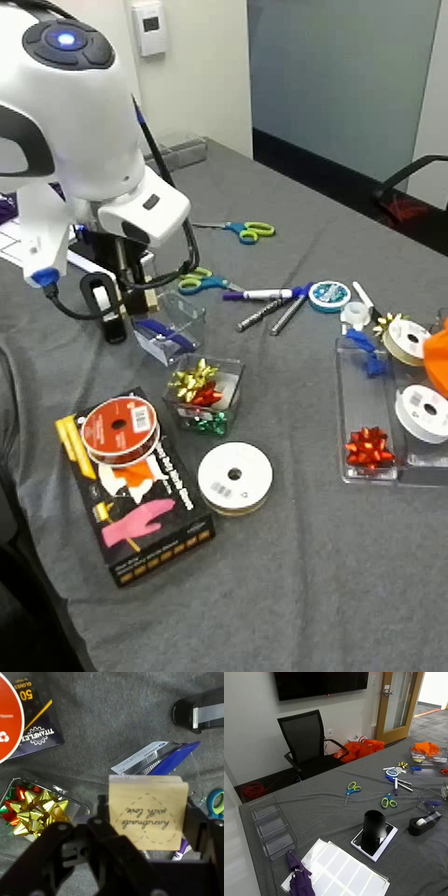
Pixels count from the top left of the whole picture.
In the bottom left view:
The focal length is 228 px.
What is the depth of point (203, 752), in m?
0.40
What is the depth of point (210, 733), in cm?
39.3
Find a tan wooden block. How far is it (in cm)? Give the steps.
Location: (148, 796)
Endpoints: (147, 850), (148, 775)
Apparent size = sqrt((148 - 147)**2 + (850 - 775)**2) = 75 px
Physical size ~ 5.6 cm
Depth = focal length * physical size / apparent size = 228 * 5.6 / 75 = 17.0 cm
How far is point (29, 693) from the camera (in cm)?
24.0
